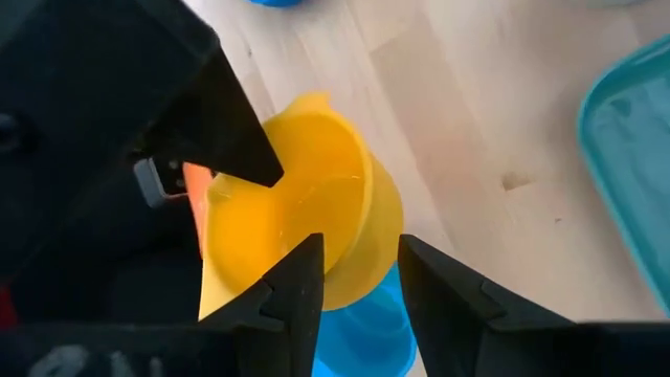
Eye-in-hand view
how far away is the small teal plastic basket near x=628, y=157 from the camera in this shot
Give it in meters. 0.190
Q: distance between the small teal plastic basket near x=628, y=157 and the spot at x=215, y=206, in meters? 0.224
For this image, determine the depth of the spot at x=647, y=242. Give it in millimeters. 193
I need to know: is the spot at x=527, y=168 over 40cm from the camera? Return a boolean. False
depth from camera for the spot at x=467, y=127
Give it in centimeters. 22.6
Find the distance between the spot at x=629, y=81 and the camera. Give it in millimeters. 182
